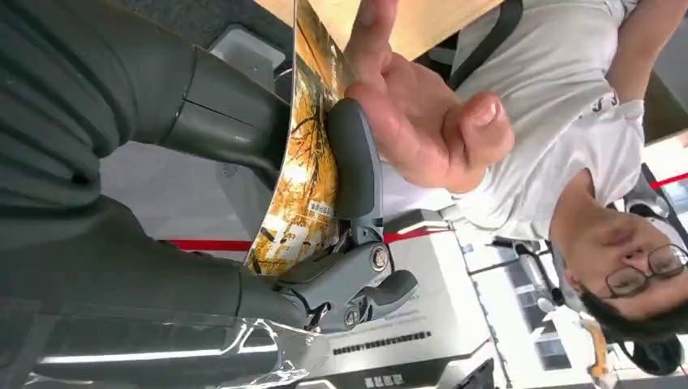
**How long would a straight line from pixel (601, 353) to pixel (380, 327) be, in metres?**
3.97 metres

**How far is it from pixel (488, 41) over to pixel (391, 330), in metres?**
4.95 metres

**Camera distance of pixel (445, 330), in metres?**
4.68 metres

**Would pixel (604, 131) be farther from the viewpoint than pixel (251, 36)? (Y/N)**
N

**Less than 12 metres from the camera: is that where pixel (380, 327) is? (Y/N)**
Y

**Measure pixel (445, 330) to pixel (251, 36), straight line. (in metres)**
4.45 metres

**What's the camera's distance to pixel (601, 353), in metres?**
1.44 metres

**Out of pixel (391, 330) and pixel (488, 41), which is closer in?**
pixel (488, 41)

